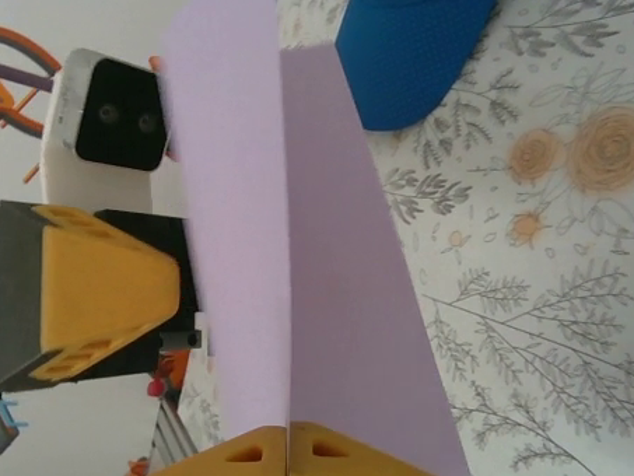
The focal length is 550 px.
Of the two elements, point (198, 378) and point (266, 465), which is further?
point (198, 378)

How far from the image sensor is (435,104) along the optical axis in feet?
1.206

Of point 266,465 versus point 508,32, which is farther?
point 508,32

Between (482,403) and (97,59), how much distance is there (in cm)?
25.0

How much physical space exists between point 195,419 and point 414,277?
41.2 cm

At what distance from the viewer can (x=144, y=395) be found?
0.760m

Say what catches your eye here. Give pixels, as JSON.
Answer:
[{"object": "sheet", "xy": [311, 238]}]

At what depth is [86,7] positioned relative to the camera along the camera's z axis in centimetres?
62.1

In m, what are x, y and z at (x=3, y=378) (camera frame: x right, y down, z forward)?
(-0.095, 0.043, 0.160)

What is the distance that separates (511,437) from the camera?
0.278 metres

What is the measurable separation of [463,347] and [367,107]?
0.180 meters

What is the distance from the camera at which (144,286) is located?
15.0 cm

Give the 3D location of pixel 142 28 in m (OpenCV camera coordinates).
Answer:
(-0.211, -0.252, 0.655)

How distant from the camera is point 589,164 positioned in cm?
26.7

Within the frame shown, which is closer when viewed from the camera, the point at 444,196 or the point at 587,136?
the point at 587,136

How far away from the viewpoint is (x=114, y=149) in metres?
0.222

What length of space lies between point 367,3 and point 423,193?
13.7 centimetres

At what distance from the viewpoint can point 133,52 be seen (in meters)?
0.655
